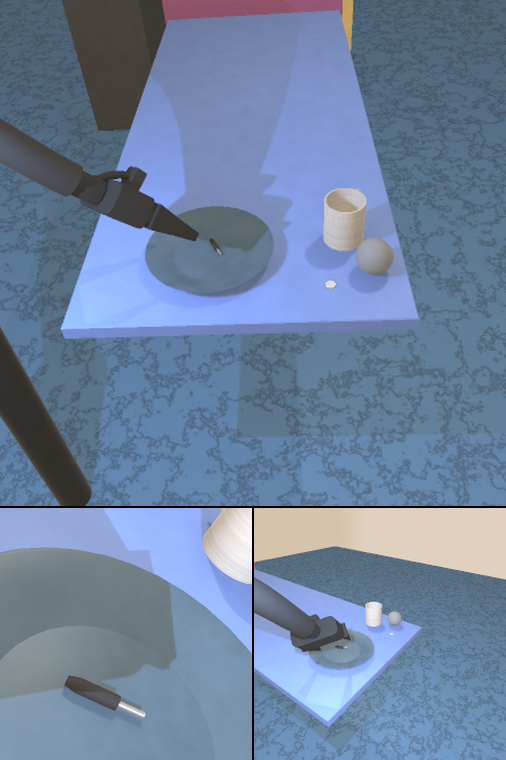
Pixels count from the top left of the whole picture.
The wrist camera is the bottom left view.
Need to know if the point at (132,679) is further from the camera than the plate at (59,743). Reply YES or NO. YES.
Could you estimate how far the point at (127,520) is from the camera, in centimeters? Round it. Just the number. 33
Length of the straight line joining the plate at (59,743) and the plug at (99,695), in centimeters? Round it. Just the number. 3
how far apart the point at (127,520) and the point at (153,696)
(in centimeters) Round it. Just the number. 19
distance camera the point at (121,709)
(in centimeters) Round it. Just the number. 20
